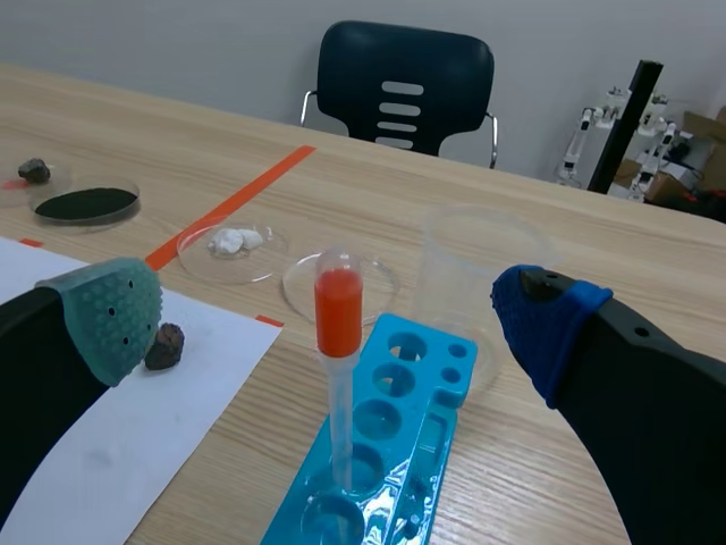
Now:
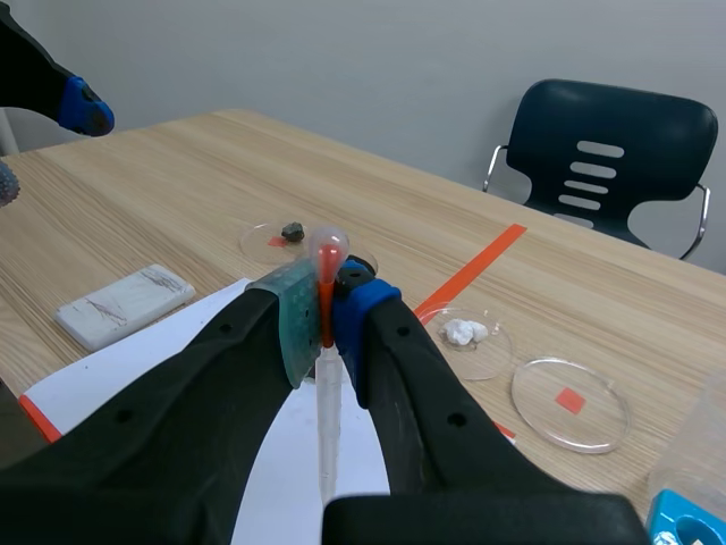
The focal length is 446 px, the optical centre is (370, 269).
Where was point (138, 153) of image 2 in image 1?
out of view
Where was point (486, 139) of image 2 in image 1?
[295, 86]
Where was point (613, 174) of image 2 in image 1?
[418, 111]
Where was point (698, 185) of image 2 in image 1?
[486, 114]
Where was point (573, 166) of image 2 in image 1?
[382, 107]
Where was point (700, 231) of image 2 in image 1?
[493, 155]
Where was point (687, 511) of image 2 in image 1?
[400, 327]
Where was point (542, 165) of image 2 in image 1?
[353, 108]
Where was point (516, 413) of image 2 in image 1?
[287, 305]
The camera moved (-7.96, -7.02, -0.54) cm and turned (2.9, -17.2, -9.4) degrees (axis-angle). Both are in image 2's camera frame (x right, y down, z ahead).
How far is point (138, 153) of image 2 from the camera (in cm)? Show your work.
Same point in image 1: out of view, so can't triangulate
Depth ≈ 70.1 cm
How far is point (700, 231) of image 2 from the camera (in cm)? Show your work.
Same point in image 1: (493, 155)
Lens distortion: small
Without the rotation = (493, 155) rotated by (-2.9, 17.2, 9.4) degrees = (671, 200)
Parallax in y = 200 - 231 = -31 px
Pixels from centre = 200 - 269 = -69 px
Depth = (focal length * move down - pixels from centre * move ahead) / parallax = (446 * (-7.02) - (-69) * (-0.54)) / (-31) = (-3130.92 - 37.26) / (-31) = -3168.18 / (-31) = 102.2 cm
